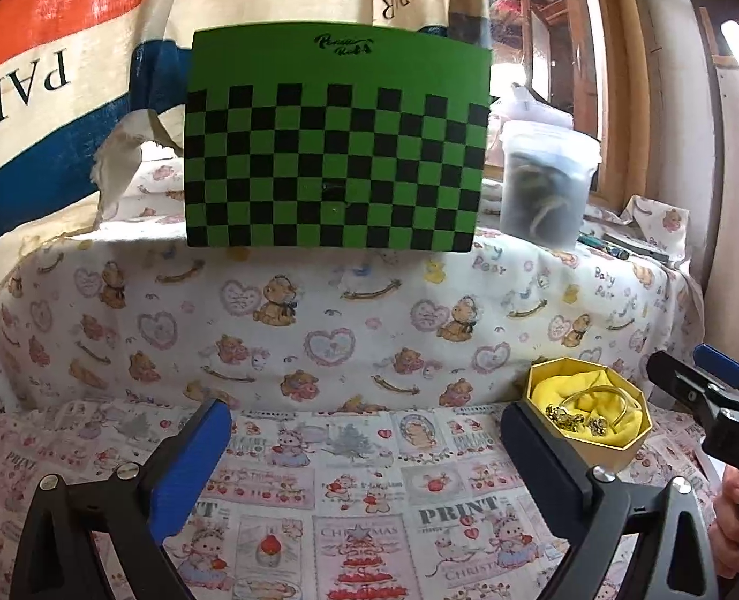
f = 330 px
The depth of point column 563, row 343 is 266 millimeters.
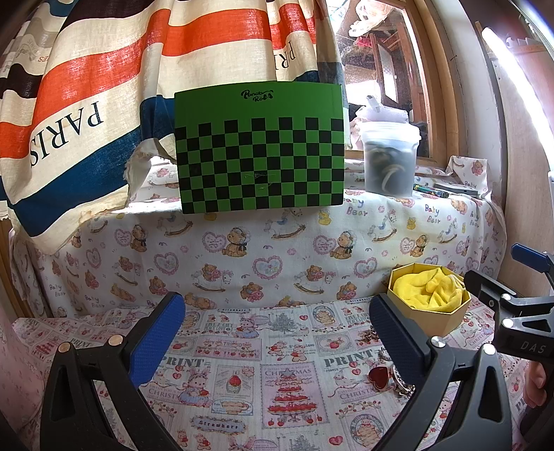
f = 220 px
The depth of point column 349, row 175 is 345 millimeters.
